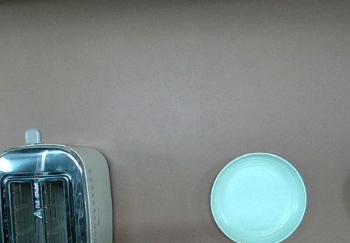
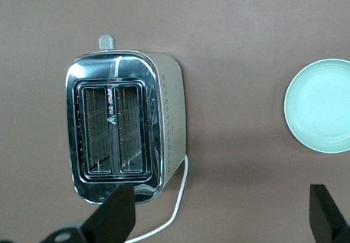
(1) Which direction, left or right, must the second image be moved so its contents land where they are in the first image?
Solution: left
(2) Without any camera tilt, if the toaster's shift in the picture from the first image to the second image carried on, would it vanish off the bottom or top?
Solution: top
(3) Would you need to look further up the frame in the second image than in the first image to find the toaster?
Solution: yes
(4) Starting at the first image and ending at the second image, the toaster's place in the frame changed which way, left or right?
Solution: right
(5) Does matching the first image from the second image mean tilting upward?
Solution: yes
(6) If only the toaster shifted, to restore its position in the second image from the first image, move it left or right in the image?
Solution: right
